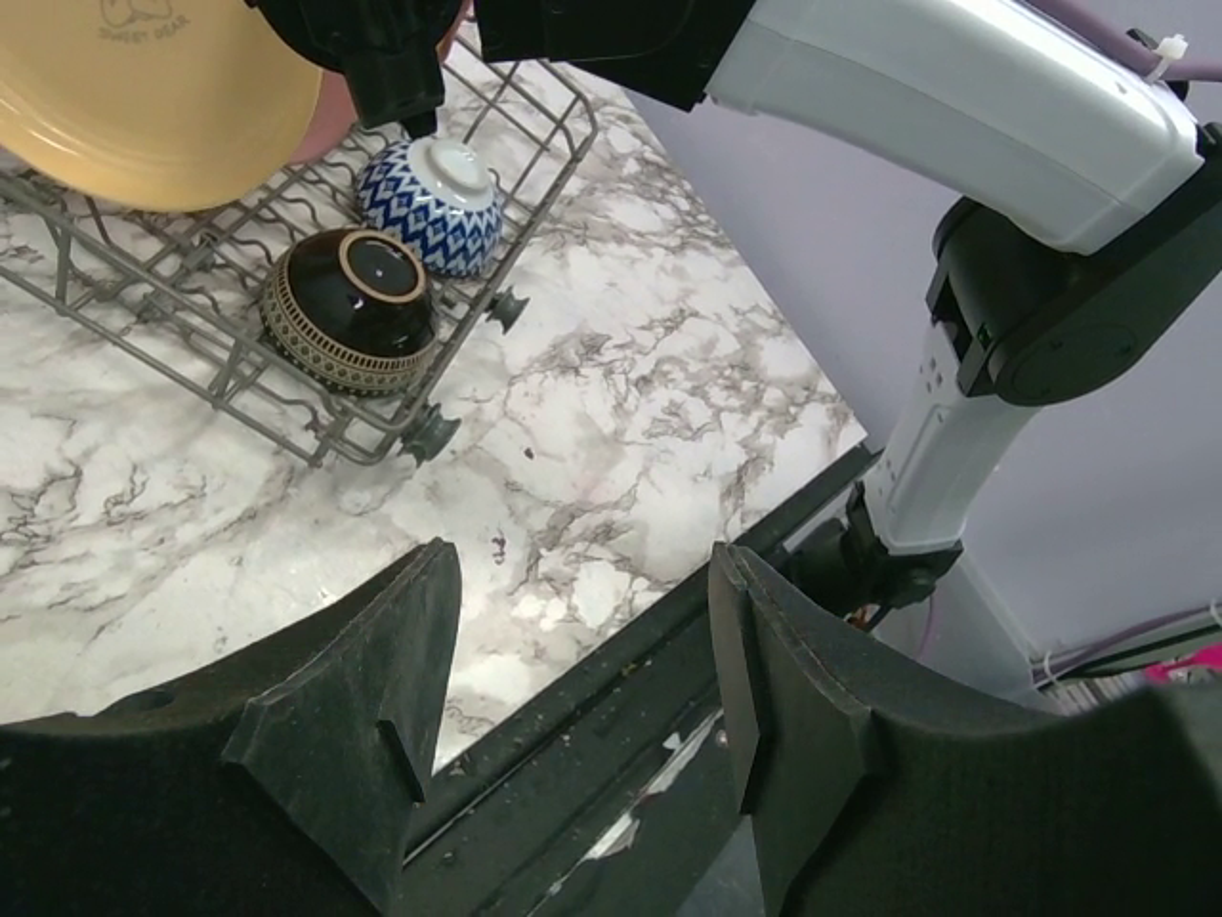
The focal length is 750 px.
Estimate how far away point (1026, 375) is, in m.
0.34
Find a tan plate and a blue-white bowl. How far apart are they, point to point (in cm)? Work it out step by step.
Tan plate: pixel (149, 104), depth ≈ 37.6 cm
Blue-white bowl: pixel (426, 191), depth ≈ 53.0 cm
Gap in the image plane ≈ 10.3 cm
Depth gap = 53.0 − 37.6 = 15.4 cm
Straight-line distance = √(gap in the image plane² + depth gap²) = √(10.3² + 15.4²) = 18.5 cm
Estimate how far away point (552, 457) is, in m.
0.56
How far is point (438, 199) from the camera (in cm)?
53.3
